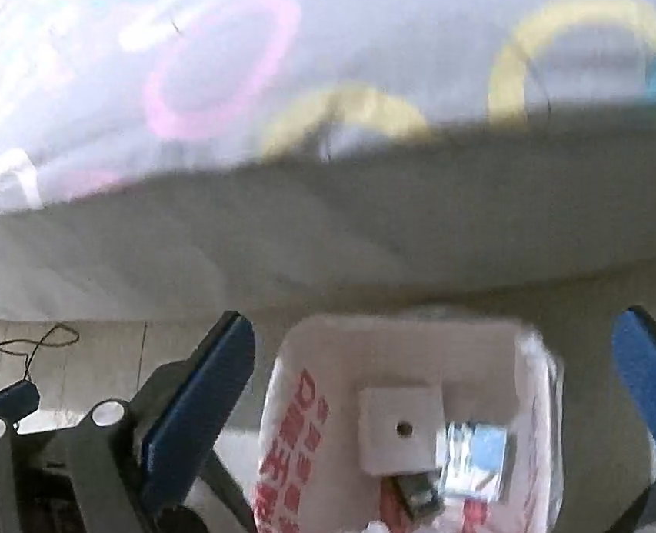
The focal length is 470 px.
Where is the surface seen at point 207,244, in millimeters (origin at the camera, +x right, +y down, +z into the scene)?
(-86, -13, 328)

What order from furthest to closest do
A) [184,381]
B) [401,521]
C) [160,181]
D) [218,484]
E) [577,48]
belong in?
[218,484], [401,521], [160,181], [577,48], [184,381]

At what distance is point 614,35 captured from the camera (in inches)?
6.47

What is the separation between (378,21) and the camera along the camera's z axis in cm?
21.0

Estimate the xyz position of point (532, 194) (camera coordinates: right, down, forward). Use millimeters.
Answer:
(119, -40, 256)

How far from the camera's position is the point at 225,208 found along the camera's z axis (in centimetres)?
27.6

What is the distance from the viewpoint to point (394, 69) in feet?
0.665

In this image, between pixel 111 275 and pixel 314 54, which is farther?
pixel 111 275

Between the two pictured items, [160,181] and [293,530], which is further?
[293,530]

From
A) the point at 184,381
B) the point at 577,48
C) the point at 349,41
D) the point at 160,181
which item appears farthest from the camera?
the point at 160,181

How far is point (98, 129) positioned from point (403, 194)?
0.195 metres

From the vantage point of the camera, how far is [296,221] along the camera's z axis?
0.291 metres

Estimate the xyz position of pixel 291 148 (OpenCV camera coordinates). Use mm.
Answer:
(-18, -56, 222)

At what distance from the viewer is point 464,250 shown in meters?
0.323

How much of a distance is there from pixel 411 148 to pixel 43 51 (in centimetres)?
42.5

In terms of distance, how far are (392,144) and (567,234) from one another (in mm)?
167

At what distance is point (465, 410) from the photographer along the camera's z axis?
1.630 ft

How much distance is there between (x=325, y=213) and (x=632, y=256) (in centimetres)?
26.0

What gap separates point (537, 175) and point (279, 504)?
326mm

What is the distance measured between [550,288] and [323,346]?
0.312m

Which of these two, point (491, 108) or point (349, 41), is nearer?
point (491, 108)

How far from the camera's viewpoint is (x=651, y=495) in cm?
38.8

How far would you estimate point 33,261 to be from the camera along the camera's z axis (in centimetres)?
36.9
